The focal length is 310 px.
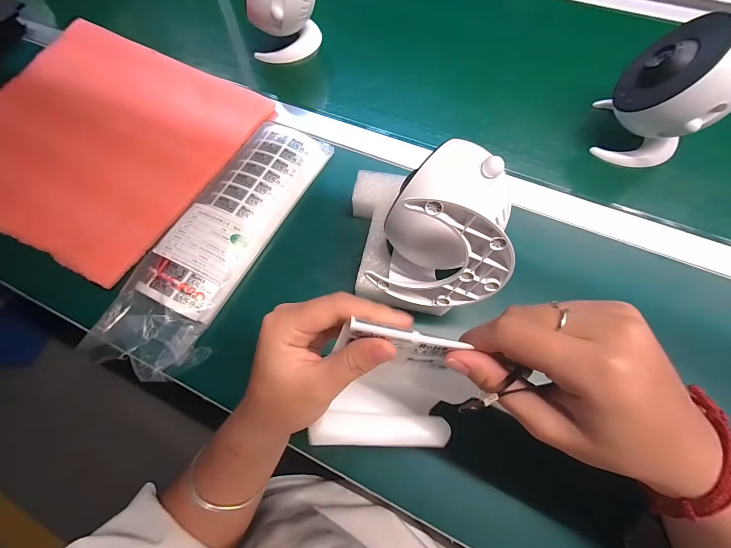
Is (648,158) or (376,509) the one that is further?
(648,158)

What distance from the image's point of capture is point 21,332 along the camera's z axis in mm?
971

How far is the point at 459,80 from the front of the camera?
0.507 meters

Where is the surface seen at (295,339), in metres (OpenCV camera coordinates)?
(-0.040, 0.037, 0.177)

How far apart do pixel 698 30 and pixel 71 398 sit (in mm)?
1720

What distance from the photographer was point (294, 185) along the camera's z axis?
0.391 m

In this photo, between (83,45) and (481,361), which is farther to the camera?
(83,45)

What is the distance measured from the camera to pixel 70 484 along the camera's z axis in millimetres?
1083

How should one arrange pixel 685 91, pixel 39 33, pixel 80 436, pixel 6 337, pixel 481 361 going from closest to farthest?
pixel 481 361, pixel 685 91, pixel 39 33, pixel 6 337, pixel 80 436

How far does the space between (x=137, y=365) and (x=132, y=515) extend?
0.415 feet

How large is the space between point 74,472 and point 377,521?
1306mm

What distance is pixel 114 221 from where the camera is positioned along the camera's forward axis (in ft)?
1.331

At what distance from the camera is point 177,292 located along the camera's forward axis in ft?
1.083

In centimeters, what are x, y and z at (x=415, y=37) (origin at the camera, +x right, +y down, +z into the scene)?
(8.6, -41.1, 53.8)

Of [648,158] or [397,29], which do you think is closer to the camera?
[648,158]

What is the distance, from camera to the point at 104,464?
106.5cm

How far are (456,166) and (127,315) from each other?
0.358 m

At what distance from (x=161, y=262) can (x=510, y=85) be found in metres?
0.545

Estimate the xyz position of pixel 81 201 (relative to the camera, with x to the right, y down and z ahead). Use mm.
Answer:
(-382, -98, 416)

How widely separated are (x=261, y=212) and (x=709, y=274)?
1.619 ft

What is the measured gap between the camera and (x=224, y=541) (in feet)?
0.820

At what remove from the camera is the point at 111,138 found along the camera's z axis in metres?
0.437

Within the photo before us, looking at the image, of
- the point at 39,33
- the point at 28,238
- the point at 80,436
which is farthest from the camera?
the point at 80,436
